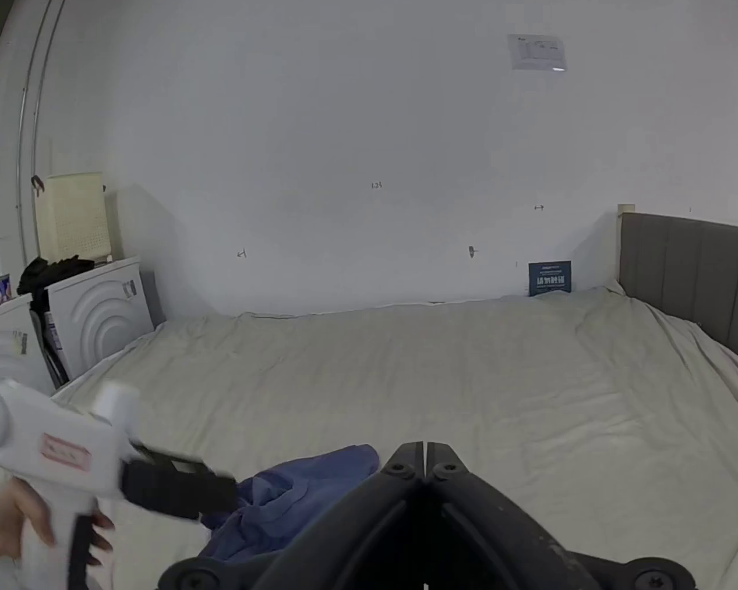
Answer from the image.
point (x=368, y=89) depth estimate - 1.126 meters
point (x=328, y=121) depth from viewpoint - 1.191 meters
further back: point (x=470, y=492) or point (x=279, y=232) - point (x=279, y=232)
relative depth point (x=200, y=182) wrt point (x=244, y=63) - 0.192 meters
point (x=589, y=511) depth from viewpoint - 0.280 meters
